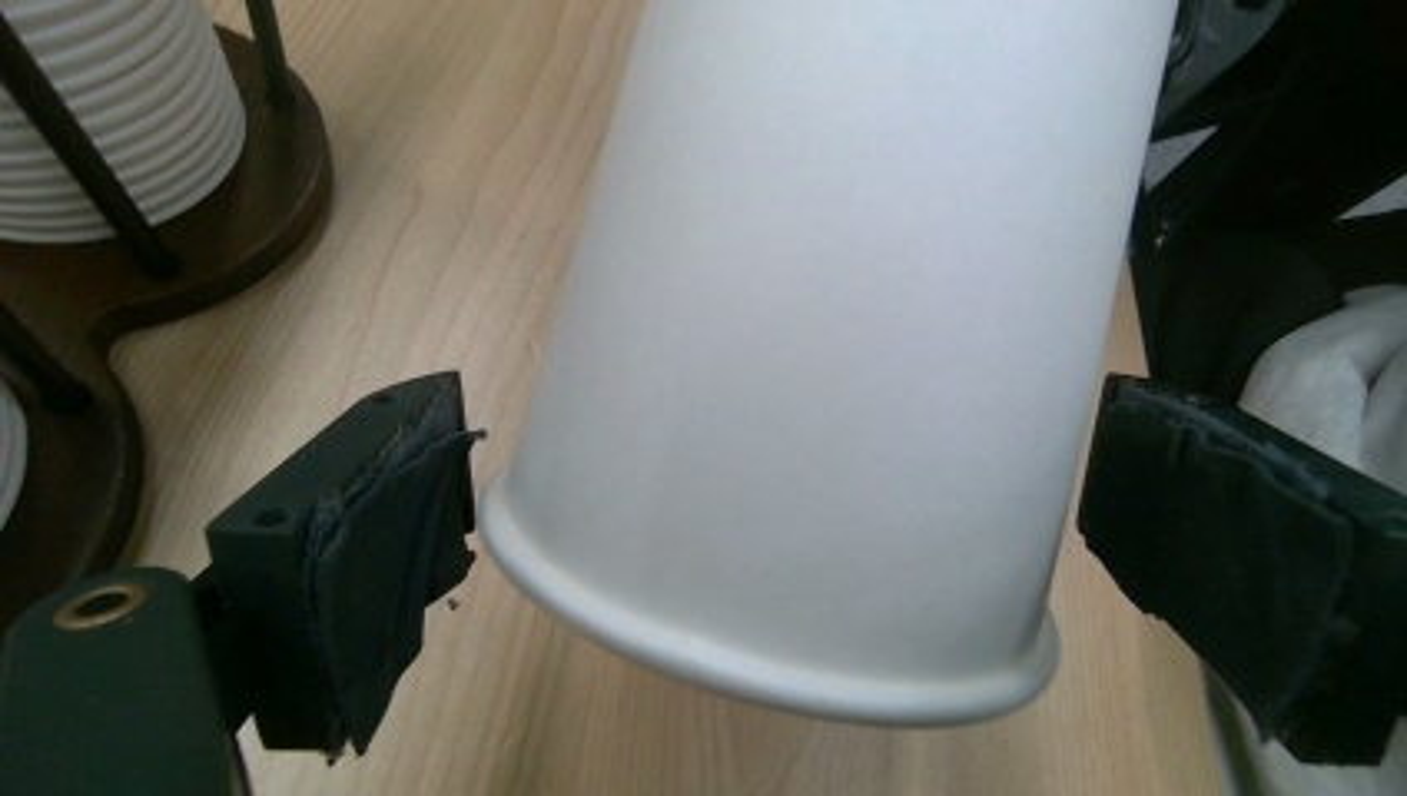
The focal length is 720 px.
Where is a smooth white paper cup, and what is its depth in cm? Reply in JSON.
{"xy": [774, 505], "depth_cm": 7.4}
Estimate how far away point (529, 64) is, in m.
0.255
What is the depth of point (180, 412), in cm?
17.1
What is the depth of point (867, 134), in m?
0.070
